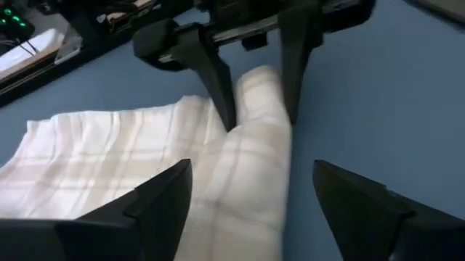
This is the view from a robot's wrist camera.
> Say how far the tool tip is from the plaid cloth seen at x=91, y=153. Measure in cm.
approximately 23.3 cm
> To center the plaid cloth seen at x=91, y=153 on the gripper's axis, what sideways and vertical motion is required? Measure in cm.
left by 17.4 cm / down by 5.7 cm
